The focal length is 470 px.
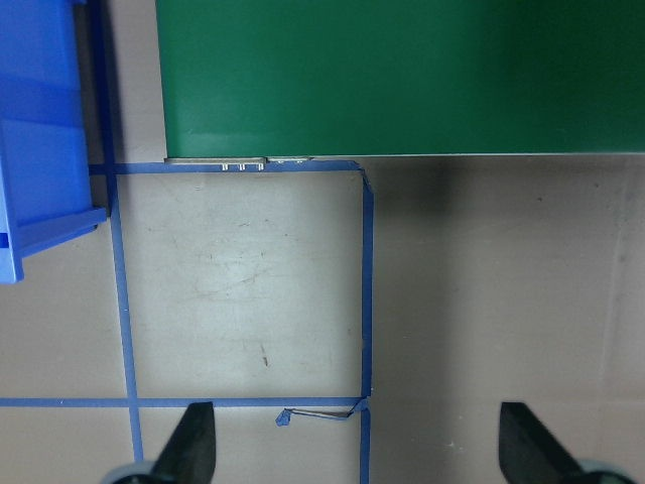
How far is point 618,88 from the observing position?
0.35 meters

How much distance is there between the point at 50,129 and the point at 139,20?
125mm

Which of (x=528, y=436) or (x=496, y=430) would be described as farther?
(x=496, y=430)

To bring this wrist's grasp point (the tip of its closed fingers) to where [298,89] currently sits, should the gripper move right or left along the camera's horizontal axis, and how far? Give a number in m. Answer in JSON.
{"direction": "left", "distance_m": 0.032}

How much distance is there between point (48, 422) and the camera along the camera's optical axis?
1.606 ft

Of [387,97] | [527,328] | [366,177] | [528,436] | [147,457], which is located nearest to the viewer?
[528,436]

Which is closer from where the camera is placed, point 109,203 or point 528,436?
point 528,436

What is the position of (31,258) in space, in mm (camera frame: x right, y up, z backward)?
(-286, -14, -455)

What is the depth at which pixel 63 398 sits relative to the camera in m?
0.48

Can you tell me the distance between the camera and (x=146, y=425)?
48.9cm

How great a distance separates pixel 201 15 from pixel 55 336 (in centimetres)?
34.1

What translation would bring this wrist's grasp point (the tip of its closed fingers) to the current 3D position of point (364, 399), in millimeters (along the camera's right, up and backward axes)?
(28, -103, -321)

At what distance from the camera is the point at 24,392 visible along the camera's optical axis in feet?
1.58

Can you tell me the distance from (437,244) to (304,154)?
0.17 meters

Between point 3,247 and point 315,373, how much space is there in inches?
11.58

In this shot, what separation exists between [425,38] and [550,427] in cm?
40.4

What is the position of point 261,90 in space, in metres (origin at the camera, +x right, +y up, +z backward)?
(-0.048, 0.117, -0.356)

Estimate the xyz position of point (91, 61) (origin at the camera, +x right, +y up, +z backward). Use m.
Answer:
(-0.209, 0.164, -0.418)

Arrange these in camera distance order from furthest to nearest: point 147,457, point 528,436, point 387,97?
point 147,457, point 387,97, point 528,436

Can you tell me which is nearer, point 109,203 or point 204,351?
point 109,203

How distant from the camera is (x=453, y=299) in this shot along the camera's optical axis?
0.46 meters

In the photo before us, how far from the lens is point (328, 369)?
475 millimetres

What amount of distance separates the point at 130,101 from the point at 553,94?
0.36 meters

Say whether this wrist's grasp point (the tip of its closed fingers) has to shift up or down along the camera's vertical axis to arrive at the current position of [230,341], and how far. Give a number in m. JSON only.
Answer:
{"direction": "down", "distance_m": 0.040}

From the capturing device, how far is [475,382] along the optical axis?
1.566 feet

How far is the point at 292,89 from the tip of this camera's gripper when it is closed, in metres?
0.27

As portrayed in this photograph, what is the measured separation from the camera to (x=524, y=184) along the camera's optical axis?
43.8cm
